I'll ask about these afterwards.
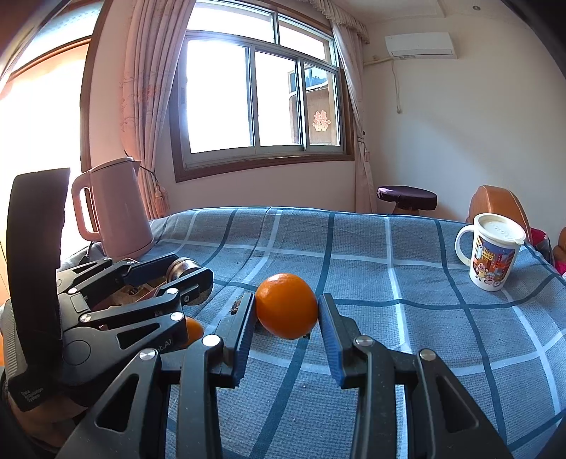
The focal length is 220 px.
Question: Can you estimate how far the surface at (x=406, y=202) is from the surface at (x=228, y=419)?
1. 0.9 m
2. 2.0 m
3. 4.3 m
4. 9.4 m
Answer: 2.

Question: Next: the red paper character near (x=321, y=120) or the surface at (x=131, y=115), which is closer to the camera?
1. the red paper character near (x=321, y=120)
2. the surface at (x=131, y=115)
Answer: 2.

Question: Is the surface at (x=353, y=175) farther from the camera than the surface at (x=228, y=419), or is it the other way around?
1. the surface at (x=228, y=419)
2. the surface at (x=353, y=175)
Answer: 2.

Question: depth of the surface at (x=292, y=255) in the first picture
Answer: 0.4 m

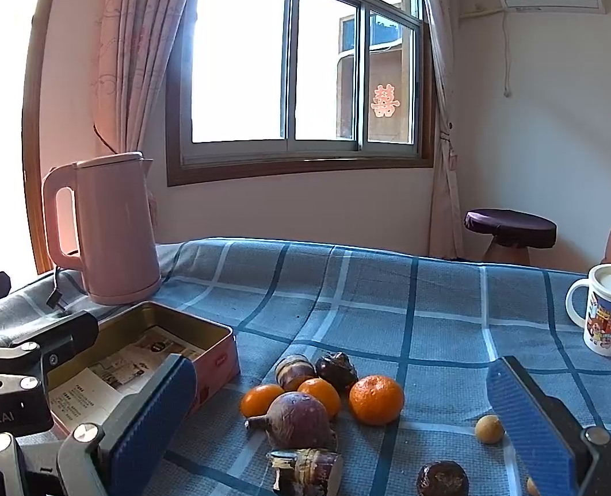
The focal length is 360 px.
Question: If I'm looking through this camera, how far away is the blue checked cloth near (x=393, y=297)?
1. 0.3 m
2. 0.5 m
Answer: 2.

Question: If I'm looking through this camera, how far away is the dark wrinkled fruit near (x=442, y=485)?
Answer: 0.2 m

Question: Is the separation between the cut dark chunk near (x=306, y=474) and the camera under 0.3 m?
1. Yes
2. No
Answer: 1.

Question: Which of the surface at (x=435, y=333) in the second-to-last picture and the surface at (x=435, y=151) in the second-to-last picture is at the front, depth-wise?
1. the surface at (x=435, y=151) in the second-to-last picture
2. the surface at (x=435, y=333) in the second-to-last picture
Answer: 2.

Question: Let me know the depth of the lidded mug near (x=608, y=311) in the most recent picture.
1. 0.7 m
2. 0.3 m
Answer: 2.

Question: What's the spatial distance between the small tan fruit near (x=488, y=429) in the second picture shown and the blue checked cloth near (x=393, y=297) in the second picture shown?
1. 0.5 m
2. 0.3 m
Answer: 2.

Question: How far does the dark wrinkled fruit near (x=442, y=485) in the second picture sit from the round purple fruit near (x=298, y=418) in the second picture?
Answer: 0.1 m

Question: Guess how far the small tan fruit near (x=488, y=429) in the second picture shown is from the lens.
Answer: 0.2 m

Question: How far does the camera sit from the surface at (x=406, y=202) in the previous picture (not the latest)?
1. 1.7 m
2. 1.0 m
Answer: 1.

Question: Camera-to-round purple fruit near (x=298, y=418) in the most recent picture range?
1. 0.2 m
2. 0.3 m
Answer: 1.

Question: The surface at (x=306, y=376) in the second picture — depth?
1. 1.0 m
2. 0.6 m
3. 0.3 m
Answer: 3.

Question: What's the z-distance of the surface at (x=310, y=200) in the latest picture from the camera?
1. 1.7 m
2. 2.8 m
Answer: 1.

